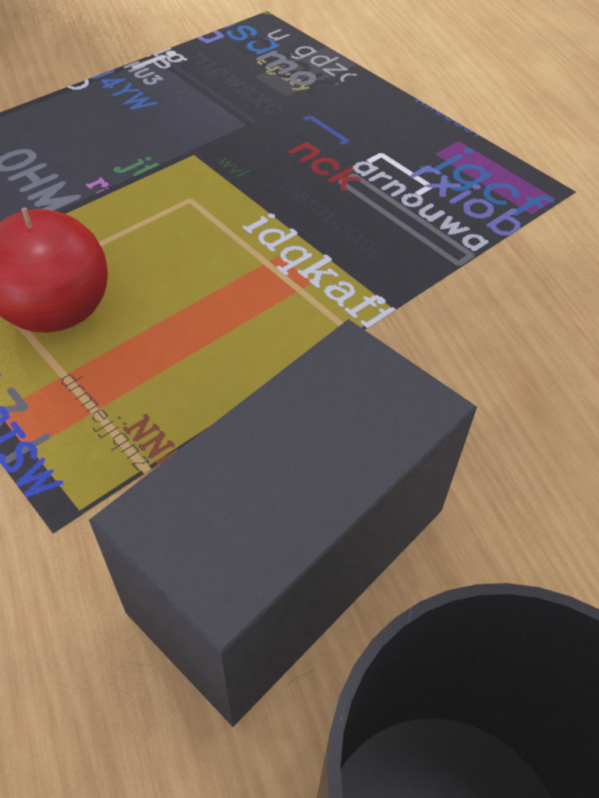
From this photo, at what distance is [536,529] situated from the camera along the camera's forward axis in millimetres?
335

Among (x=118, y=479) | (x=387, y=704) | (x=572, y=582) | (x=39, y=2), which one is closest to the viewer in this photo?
(x=387, y=704)

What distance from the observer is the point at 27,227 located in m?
0.362

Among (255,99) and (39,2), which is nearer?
(255,99)

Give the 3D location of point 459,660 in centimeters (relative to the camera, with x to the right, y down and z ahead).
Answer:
(4.9, 8.0, 23.1)

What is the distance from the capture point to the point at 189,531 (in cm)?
24.3

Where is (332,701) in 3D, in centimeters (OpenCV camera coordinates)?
(1.3, 11.4, 28.7)

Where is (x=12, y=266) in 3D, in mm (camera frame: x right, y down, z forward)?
(-134, -62, 356)

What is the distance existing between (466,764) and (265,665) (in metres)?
0.081

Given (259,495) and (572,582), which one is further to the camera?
(572,582)

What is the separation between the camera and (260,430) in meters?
0.268

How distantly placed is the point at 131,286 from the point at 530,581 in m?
0.257

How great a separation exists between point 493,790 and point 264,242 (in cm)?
30.5

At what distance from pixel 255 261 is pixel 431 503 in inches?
7.50

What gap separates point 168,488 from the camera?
0.253 meters

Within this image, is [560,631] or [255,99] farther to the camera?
[255,99]

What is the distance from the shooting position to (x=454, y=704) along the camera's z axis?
10.46 inches

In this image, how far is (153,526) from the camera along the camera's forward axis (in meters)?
0.244

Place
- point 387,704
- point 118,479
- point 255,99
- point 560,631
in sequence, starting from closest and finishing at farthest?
1. point 560,631
2. point 387,704
3. point 118,479
4. point 255,99

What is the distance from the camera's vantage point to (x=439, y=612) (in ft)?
0.640

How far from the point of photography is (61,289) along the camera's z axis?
14.25 inches

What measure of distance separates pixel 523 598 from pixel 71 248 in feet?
0.878

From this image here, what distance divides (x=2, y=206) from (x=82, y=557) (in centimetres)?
24.8
